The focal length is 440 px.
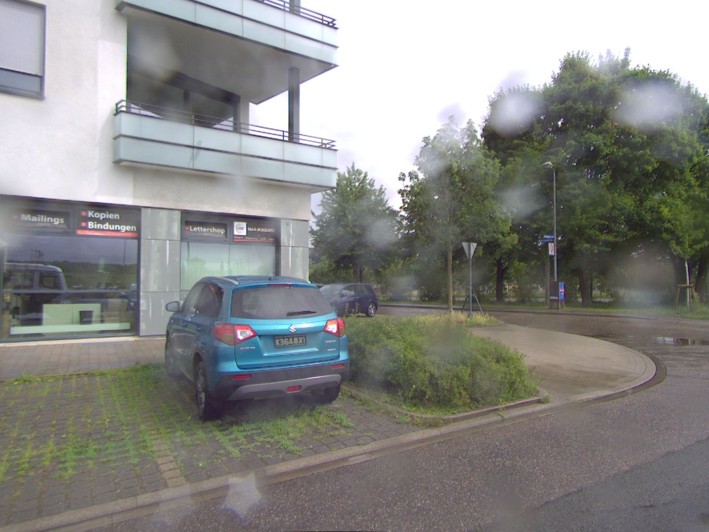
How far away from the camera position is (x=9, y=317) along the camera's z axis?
922 cm

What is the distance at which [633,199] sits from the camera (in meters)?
26.1

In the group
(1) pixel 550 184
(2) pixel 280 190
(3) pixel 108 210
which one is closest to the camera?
(3) pixel 108 210

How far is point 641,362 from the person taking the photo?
8383 mm

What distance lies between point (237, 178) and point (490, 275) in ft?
119

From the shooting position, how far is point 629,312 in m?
19.6

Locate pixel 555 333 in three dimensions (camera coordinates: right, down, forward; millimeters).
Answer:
(5750, 1859, 12704)

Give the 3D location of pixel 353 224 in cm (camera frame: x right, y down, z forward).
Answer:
(-12, -299, 3303)

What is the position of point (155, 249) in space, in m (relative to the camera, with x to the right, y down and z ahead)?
(-4.94, -0.40, 10.64)

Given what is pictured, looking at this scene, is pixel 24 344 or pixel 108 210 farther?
pixel 108 210

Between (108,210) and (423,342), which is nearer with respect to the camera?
(423,342)

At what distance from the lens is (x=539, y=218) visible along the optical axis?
952 inches

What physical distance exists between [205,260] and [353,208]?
2254 cm

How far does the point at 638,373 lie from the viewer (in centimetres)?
753

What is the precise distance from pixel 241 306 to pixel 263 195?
8.01 m

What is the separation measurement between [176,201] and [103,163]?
179 centimetres

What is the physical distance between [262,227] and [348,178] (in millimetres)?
22550

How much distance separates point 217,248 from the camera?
1192cm

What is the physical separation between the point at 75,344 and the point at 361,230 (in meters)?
25.7

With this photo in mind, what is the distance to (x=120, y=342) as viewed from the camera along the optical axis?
30.3 ft

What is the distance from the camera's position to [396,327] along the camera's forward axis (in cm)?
683

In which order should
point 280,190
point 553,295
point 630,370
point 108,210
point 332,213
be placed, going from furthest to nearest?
point 332,213 → point 553,295 → point 280,190 → point 108,210 → point 630,370

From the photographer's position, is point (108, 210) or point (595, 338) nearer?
point (108, 210)
